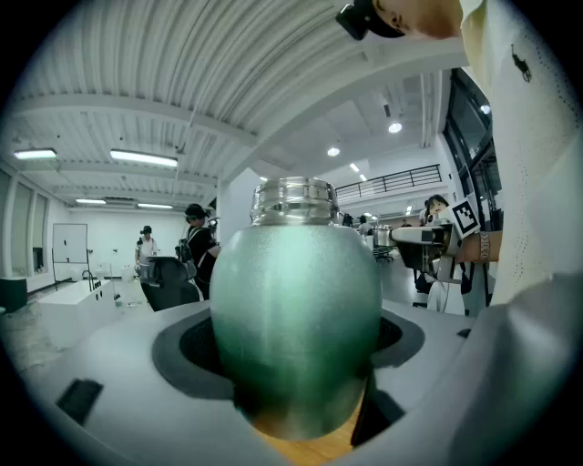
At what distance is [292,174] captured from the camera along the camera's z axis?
5090 mm

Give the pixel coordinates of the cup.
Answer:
(296, 319)

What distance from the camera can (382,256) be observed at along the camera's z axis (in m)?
4.31

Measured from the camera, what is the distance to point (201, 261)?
4.025ft

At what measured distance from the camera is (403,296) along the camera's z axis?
5.613 feet

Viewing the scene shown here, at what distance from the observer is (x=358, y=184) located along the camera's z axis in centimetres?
542.3
